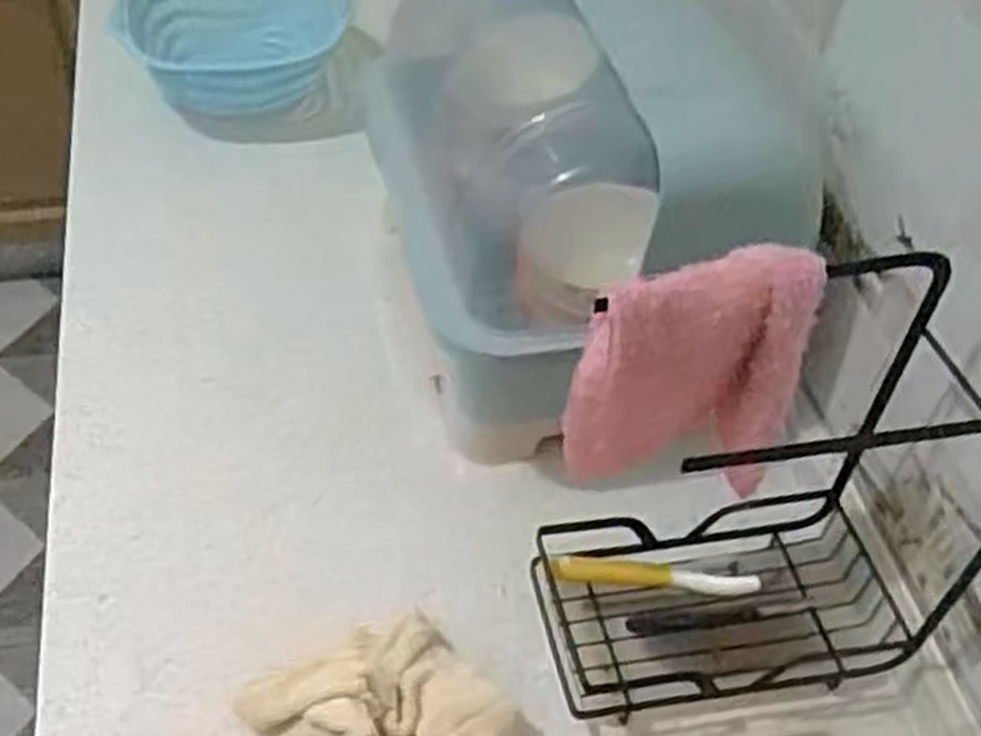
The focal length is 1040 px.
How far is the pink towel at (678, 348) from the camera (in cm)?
59.6
